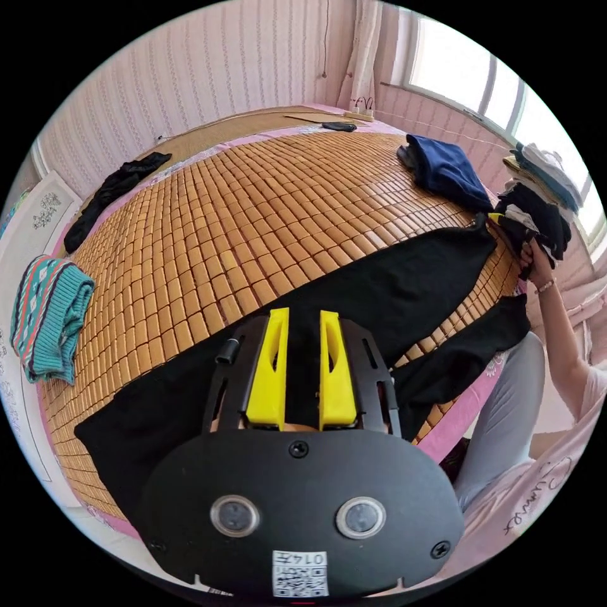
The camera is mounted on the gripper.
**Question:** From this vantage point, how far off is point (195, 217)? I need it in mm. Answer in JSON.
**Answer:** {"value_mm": 327}

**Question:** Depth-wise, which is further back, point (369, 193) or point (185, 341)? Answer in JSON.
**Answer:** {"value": "point (369, 193)"}

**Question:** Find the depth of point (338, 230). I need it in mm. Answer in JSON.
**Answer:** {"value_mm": 311}

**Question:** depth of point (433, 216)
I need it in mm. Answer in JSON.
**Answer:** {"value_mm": 347}

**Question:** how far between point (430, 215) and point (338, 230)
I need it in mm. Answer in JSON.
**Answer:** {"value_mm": 271}

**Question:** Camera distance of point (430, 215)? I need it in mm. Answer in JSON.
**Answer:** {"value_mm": 347}

